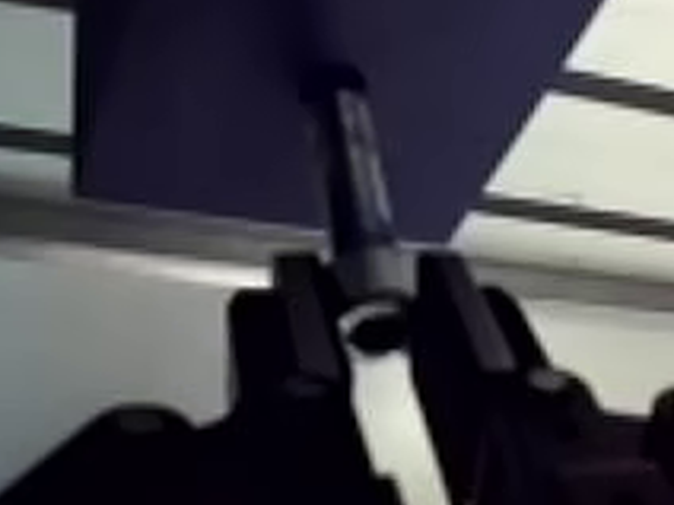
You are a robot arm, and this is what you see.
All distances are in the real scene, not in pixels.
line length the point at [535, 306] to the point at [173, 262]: 113mm.
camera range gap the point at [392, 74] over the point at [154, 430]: 69mm.
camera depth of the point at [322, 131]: 192mm.
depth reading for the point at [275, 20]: 185mm.
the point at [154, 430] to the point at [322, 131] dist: 76mm.
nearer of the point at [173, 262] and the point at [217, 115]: The point at [217, 115].
